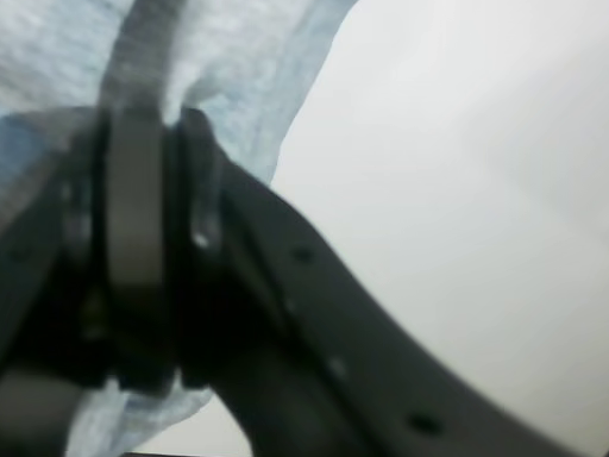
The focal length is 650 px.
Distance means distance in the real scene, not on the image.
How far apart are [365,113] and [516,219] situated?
0.297 feet

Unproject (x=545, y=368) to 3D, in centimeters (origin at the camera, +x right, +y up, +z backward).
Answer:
(10.6, -6.2, -31.8)

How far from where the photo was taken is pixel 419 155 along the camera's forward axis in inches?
8.06

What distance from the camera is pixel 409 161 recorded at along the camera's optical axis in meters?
0.203

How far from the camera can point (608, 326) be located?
1.087 ft

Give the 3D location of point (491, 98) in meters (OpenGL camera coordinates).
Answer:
(0.056, 0.041, -0.211)

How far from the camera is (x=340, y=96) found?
17.7cm

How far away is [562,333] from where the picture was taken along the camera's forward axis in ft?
1.019

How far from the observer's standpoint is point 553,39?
214mm

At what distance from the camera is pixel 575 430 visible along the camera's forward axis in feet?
1.221

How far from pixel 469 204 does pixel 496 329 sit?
7.2cm

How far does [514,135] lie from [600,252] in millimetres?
95

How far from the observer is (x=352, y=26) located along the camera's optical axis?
0.551 ft

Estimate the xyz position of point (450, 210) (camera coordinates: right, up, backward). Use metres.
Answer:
(0.047, 0.006, -0.226)

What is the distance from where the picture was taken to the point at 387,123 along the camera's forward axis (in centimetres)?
19.1

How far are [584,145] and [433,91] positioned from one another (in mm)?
83
